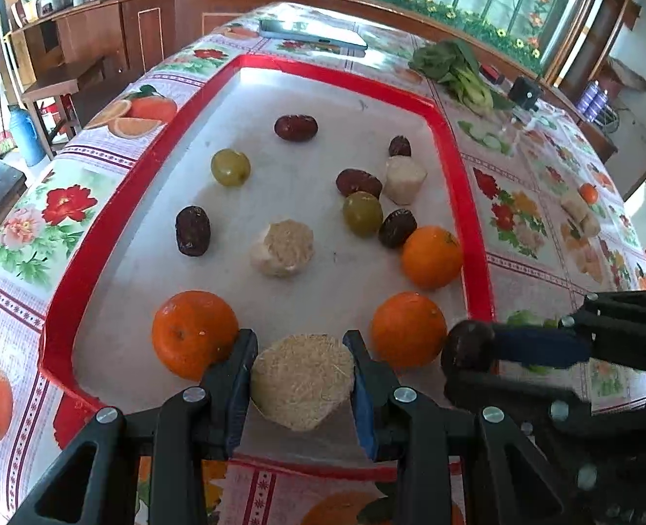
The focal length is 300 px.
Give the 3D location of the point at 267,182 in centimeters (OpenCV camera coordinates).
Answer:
(-3.5, -5.1, 18.4)

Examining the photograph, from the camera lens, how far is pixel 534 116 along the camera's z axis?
0.448 m

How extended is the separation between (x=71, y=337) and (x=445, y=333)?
17.6 cm

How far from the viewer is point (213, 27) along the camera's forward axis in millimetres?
934

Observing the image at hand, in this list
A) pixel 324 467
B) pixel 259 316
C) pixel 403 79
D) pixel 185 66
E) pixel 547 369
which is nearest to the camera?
pixel 324 467

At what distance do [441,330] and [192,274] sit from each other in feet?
0.404

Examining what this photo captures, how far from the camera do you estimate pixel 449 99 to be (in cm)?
34.0

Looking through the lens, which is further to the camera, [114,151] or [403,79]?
[403,79]

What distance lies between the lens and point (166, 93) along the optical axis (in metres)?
0.212

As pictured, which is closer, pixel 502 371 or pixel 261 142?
pixel 502 371

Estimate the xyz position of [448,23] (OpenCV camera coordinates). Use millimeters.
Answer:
(562, -1012, 900)

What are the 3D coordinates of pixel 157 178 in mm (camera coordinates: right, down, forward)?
(-101, -52, 160)

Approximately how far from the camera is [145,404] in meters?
0.104

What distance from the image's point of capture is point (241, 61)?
23.1 centimetres

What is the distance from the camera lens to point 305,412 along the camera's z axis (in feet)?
0.290

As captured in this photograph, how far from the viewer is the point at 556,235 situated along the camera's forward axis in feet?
0.808

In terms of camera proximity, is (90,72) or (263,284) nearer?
(263,284)

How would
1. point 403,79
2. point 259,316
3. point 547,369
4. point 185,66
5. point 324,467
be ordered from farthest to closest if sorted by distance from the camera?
point 403,79 > point 185,66 > point 547,369 > point 259,316 > point 324,467

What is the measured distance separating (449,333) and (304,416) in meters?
0.067

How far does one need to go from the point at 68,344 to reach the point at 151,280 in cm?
5.6

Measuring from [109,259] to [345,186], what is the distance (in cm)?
14.4

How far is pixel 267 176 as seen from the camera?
0.612ft

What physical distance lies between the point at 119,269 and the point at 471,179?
282mm
